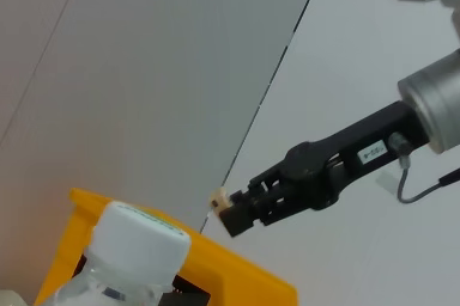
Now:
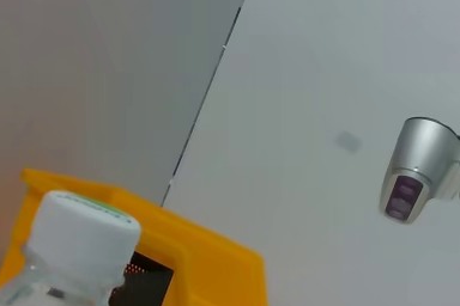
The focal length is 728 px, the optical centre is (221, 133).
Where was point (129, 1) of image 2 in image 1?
[183, 33]
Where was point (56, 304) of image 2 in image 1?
[111, 304]
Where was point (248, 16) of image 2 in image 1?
[296, 52]
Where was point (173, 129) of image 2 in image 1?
[216, 159]
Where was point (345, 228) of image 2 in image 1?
[382, 268]
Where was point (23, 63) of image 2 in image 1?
[79, 87]
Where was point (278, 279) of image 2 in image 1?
out of view
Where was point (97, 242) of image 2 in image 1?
[152, 250]
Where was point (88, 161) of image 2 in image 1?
[132, 185]
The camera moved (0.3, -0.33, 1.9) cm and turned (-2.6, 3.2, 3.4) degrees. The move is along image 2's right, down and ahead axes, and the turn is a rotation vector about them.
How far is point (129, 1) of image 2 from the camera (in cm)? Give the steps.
Match in image 1: (183, 33)
Lens distortion: small
Corrected for the turn = (183, 33) rotated by (2.6, -3.2, -3.4) degrees = (135, 2)
Parallax in x = 135 - 129 = 6 px, too small to triangulate
Depth by eye: about 75.0 cm
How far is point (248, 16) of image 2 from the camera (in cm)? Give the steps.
Match in image 1: (296, 52)
Lens distortion: small
Corrected for the turn = (296, 52) rotated by (2.6, -3.2, -3.4) degrees = (250, 16)
Parallax in x = 250 - 248 = 2 px, too small to triangulate
Depth by eye: about 95.4 cm
